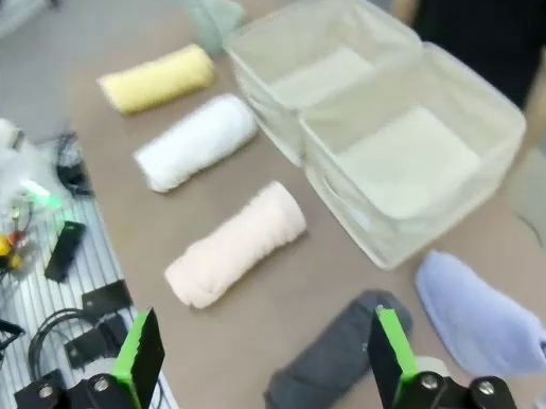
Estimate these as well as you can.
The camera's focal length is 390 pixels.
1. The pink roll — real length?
I'd say 8.4 in.
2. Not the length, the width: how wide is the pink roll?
Probably around 2.8 in.
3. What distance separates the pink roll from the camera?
It's about 20.9 in away.
